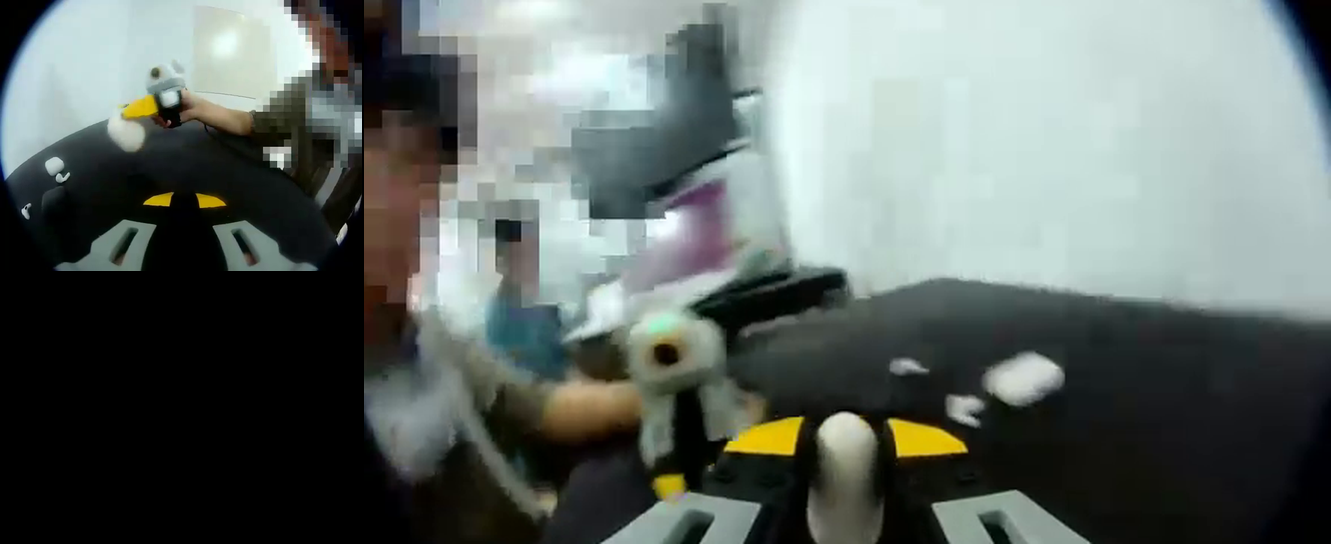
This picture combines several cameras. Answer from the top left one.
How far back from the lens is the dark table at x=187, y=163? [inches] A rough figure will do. About 7 in
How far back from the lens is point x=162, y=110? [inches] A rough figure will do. About 9 in
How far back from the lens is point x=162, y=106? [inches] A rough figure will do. About 7 in
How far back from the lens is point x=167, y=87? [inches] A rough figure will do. About 9 in
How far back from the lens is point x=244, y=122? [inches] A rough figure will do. About 11 in
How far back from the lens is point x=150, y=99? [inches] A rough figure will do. About 6 in
